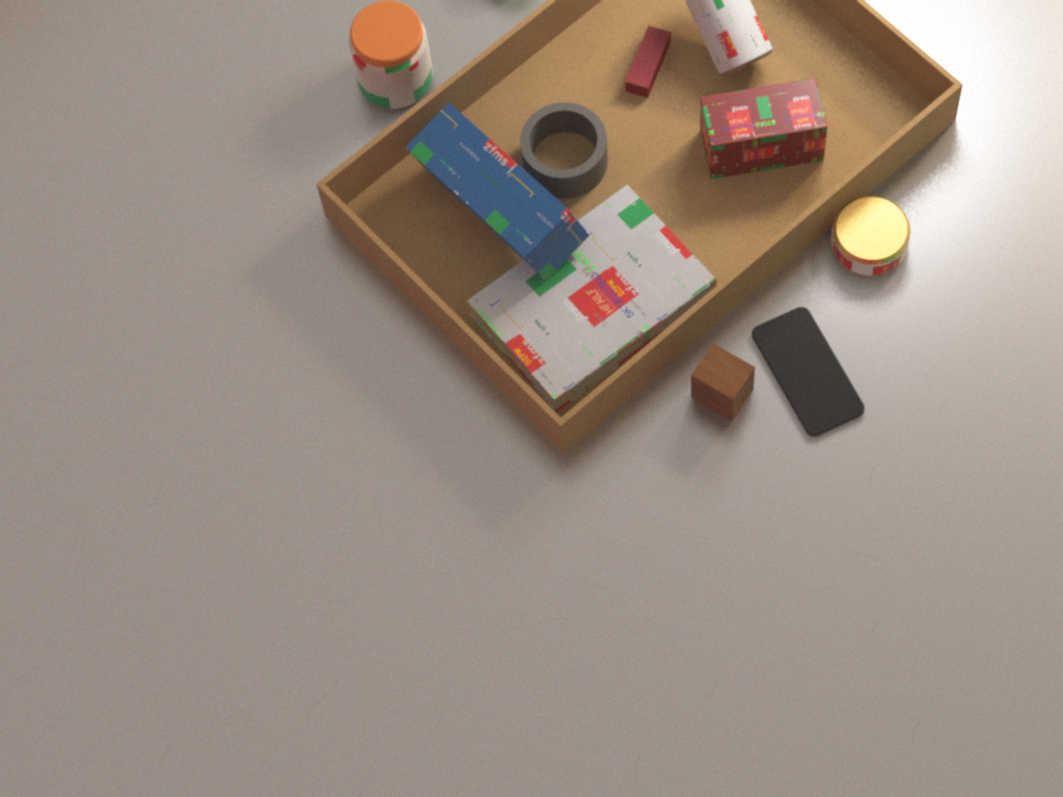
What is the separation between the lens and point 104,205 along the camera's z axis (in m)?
2.835

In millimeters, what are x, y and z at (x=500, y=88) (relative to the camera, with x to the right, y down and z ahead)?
(-35, -355, 2866)

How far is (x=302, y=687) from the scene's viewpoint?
8.485 ft

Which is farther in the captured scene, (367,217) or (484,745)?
(367,217)

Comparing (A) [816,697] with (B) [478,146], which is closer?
(A) [816,697]

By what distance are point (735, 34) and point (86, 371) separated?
0.813 meters

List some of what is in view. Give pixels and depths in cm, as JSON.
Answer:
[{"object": "box", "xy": [763, 128], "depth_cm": 274.0}, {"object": "jar", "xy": [391, 54], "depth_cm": 277.8}]

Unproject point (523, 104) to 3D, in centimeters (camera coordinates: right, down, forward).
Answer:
(-1.0, -33.6, 285.6)

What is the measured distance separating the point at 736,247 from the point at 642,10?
329 mm

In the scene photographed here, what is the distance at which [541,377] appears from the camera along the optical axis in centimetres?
267.6

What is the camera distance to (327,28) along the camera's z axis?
2.917 metres

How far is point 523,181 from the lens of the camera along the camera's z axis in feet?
8.842

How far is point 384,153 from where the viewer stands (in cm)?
279.3

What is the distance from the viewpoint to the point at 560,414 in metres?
2.694

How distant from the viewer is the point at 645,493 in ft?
8.708

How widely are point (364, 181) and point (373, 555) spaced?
1.452 ft

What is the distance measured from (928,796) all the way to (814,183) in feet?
2.319
